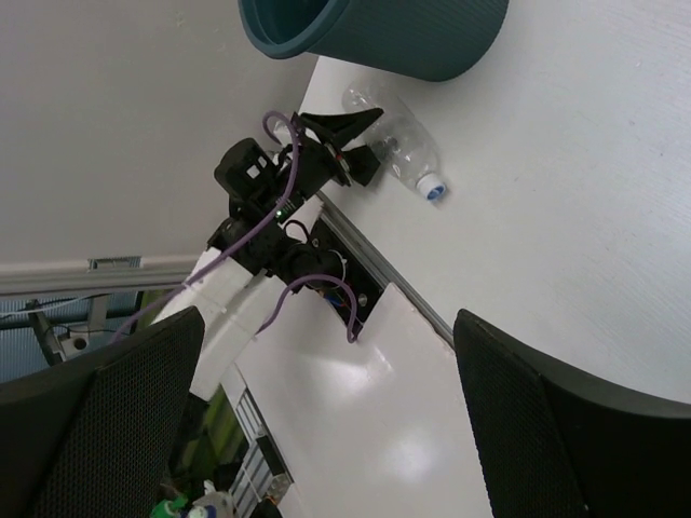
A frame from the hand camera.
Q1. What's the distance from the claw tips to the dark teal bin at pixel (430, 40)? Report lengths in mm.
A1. 396

